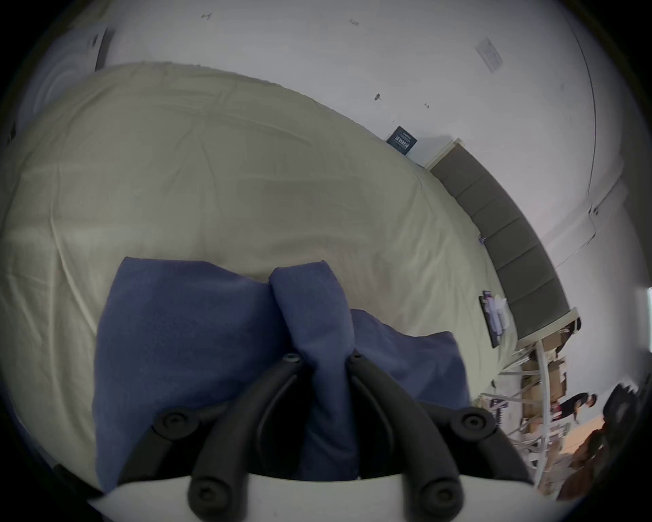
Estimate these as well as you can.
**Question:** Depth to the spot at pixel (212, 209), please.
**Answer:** The spot at pixel (212, 209) sits about 16.1 centimetres away.

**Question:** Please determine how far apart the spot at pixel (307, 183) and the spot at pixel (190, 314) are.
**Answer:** Estimated: 22.2 centimetres.

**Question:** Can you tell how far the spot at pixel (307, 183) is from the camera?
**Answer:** Maybe 25.9 centimetres.

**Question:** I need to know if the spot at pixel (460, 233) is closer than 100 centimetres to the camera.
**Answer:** Yep

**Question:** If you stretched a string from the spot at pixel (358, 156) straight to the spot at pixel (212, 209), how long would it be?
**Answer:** Roughly 40.1 centimetres.

